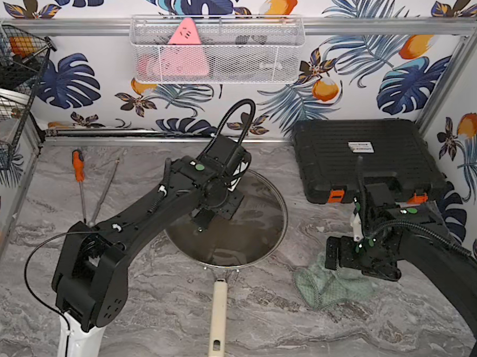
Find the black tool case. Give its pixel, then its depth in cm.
(374, 160), 111.4 cm
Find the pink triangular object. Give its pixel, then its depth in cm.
(184, 55), 88.1 cm
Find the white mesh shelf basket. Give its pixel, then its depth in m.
(251, 46), 1.038 m
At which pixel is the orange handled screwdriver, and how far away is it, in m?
(78, 161), 1.160 m
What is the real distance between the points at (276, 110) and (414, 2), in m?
0.43
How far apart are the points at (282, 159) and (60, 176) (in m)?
0.67
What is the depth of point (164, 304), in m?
0.91
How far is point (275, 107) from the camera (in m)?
1.18
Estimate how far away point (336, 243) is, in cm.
81.0
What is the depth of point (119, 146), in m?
1.23
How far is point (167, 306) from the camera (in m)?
0.91
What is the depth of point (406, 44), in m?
1.01
